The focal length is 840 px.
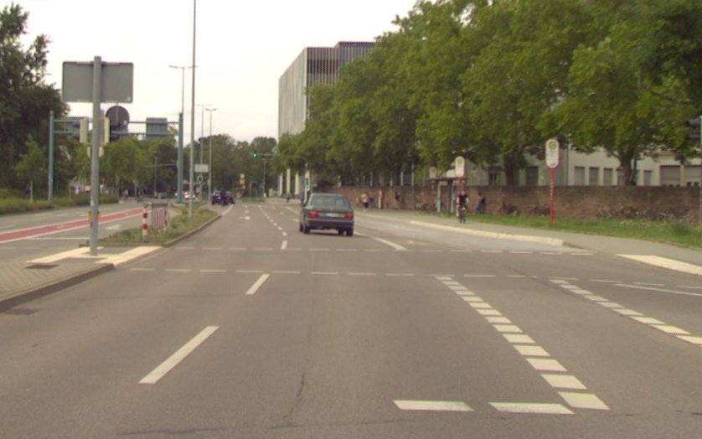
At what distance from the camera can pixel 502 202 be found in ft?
221

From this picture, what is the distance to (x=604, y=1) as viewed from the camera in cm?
5499

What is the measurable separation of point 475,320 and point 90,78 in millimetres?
12164

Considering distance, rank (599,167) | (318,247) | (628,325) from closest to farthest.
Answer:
(628,325) < (318,247) < (599,167)

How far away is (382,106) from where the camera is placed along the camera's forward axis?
71.2 metres

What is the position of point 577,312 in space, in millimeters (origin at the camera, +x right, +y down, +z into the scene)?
(2683, 1088, 11241)

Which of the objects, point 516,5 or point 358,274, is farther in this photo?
point 516,5

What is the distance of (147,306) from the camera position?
10.7m

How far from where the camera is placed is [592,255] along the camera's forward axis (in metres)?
21.6

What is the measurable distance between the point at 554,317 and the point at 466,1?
59.8 m

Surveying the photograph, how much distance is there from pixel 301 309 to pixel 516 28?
50325mm

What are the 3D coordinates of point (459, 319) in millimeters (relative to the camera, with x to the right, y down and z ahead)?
(1186, 1120, 10276)

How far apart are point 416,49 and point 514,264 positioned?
5744 centimetres

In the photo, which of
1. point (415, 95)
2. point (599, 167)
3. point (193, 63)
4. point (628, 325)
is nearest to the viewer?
point (628, 325)

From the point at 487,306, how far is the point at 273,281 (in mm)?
3744

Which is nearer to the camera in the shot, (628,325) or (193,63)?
(628,325)

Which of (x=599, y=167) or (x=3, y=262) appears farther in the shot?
(x=599, y=167)

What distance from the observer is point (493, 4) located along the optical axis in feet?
209

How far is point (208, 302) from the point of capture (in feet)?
36.4

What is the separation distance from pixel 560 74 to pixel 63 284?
50.1 meters

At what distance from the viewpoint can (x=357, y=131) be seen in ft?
253

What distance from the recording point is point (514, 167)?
228 feet

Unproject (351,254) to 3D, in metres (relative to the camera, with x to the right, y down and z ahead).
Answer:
(-0.05, 0.80, 20.41)
